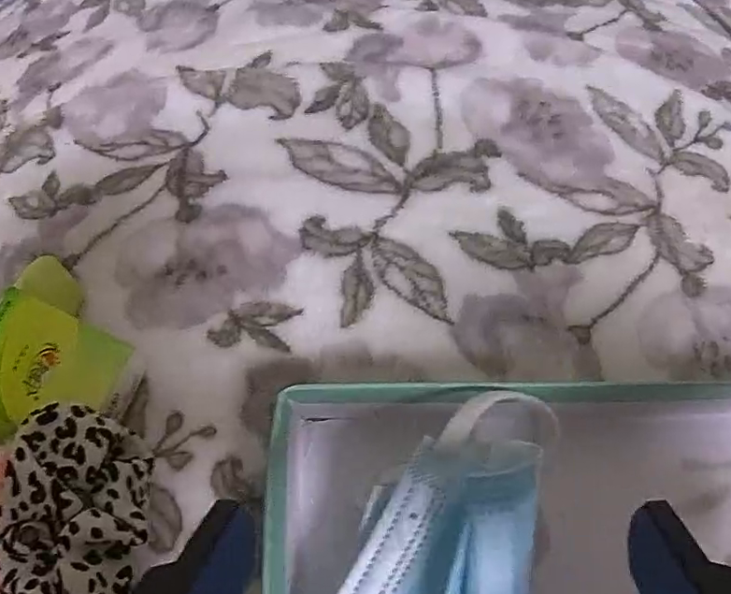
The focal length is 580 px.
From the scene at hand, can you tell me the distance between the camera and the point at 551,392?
17.0 centimetres

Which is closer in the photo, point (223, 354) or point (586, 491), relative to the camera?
point (586, 491)

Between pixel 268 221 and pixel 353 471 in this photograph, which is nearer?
pixel 353 471

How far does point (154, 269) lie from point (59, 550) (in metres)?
0.122

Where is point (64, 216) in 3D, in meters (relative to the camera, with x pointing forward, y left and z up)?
(0.243, 0.143, 0.040)

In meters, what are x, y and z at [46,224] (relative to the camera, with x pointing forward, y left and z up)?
(0.242, 0.152, 0.037)

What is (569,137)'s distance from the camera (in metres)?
0.253

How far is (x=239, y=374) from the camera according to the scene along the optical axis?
0.206 meters

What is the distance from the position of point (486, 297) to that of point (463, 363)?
1.14 inches

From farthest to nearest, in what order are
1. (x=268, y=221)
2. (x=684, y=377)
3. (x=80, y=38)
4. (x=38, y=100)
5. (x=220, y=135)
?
(x=80, y=38)
(x=38, y=100)
(x=220, y=135)
(x=268, y=221)
(x=684, y=377)

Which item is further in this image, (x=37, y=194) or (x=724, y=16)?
(x=724, y=16)

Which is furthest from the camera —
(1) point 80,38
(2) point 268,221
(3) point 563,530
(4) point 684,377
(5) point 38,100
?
(1) point 80,38

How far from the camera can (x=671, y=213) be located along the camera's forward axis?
0.767 feet

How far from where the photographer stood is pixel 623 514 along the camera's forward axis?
0.173 m

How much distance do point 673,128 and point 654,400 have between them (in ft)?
0.517

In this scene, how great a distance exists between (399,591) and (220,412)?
0.303 feet

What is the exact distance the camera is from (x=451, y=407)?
18.2 cm

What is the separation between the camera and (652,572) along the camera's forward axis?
8.4 centimetres

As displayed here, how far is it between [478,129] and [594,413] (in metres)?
0.141

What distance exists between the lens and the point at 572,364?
203mm

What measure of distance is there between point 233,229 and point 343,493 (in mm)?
117

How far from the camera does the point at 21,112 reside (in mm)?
282

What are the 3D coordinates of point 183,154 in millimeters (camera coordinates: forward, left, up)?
(254, 86, 67)
